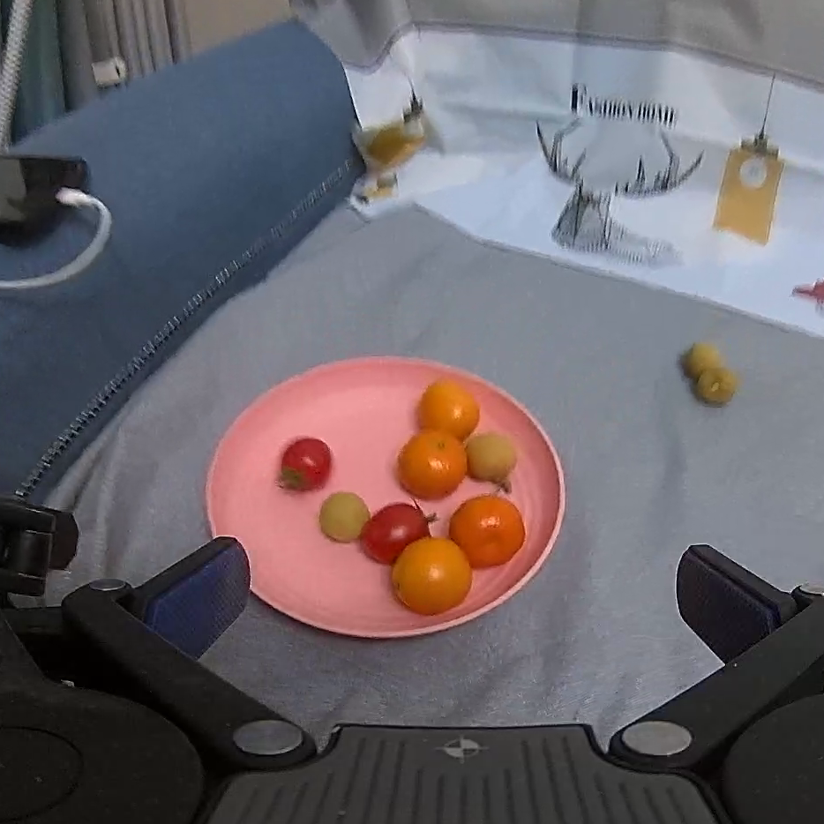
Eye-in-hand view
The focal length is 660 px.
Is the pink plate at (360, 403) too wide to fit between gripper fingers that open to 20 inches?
no

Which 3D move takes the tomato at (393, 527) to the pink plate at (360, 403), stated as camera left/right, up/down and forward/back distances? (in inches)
left: 1.2; up: 2.4; forward: 3.5

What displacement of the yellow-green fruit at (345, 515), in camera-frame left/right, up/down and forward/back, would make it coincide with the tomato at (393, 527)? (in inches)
right: 1.1; down: 0.1; back: 0.5

